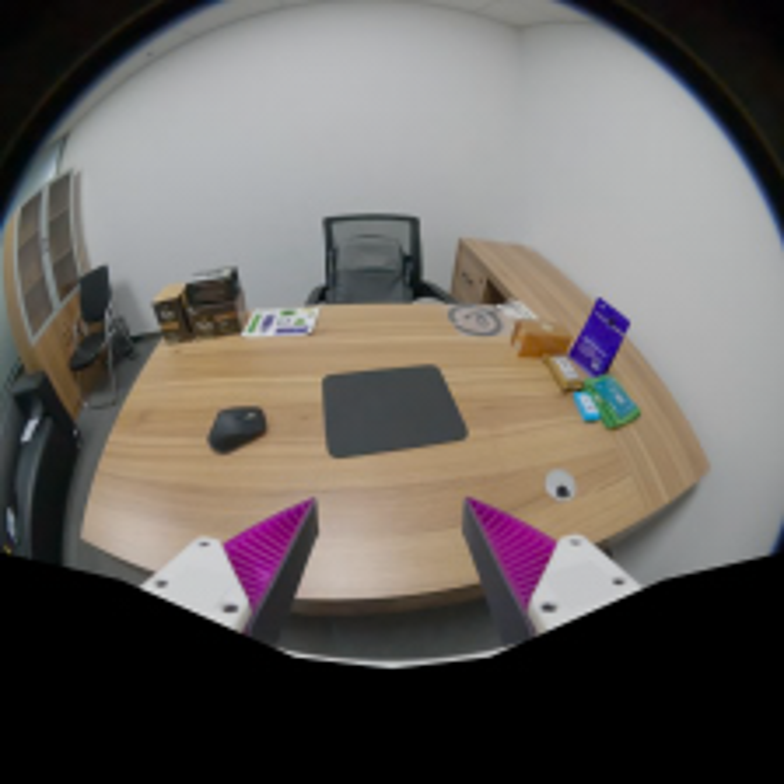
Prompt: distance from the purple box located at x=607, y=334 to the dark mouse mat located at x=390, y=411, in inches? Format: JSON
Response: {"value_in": 23.6}

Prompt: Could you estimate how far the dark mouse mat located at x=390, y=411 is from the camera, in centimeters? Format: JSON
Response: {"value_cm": 58.3}

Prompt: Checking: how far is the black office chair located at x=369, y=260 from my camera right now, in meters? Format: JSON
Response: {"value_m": 1.150}

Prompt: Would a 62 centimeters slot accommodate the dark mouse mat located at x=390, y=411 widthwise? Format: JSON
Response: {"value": true}

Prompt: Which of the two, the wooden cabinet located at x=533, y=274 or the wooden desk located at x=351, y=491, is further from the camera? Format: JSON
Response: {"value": "wooden cabinet"}

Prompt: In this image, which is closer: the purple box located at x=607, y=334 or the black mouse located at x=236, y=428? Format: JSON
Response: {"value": "black mouse"}

